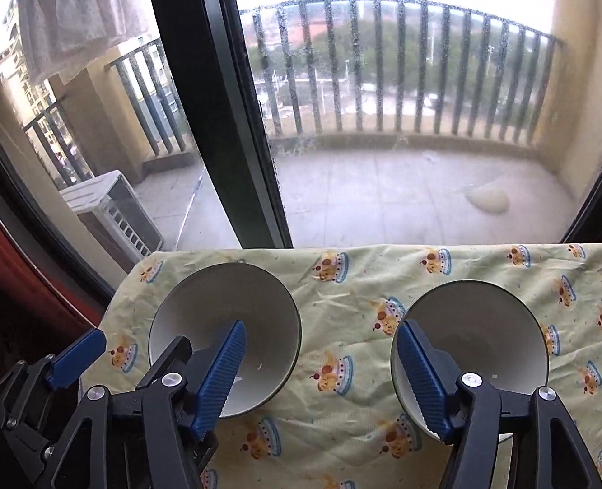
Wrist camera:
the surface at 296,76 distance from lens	349 millimeters
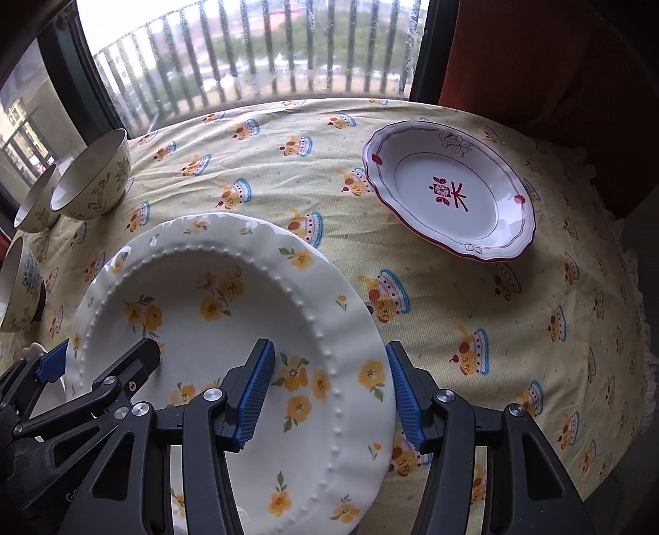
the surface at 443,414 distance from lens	69 millimeters
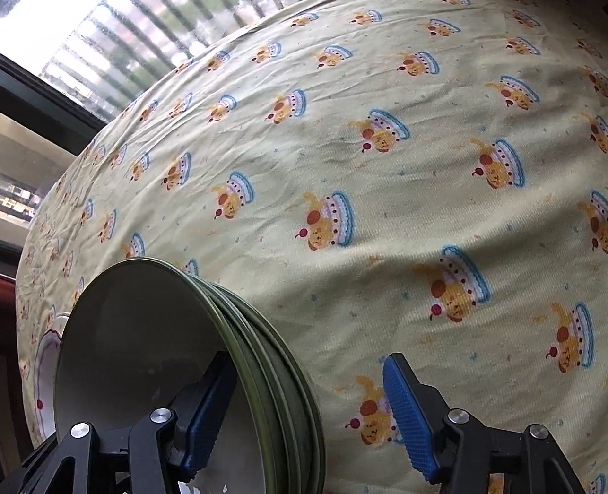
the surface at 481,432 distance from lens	58 millimeters
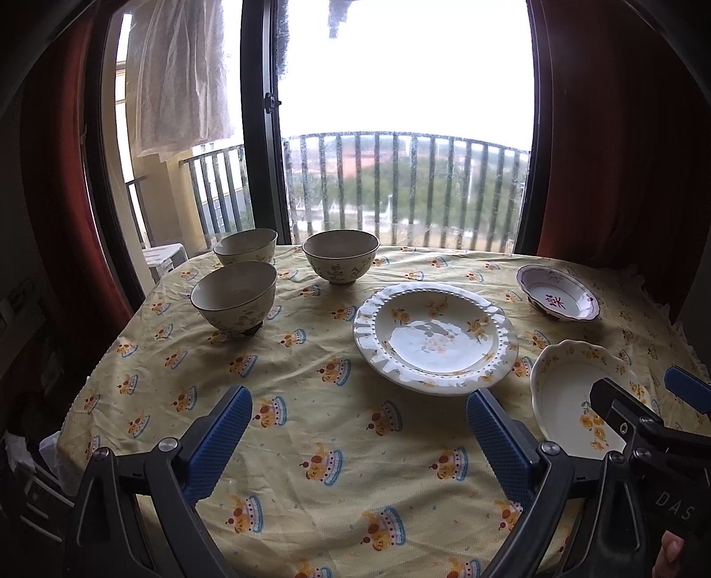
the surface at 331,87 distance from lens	544 millimeters
